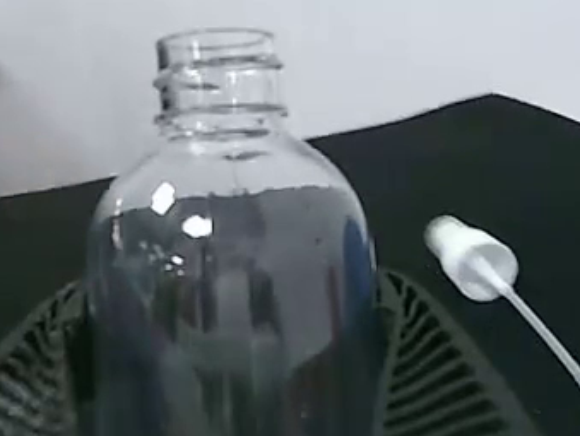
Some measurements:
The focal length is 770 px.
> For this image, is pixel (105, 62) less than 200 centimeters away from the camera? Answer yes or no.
Yes.
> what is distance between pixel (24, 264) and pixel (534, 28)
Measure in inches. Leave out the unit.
14.7
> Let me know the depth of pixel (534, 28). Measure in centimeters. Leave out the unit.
52.5
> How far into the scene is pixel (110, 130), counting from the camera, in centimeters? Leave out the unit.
143.0
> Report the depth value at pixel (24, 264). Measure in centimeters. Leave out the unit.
31.9
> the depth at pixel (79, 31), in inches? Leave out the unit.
56.9
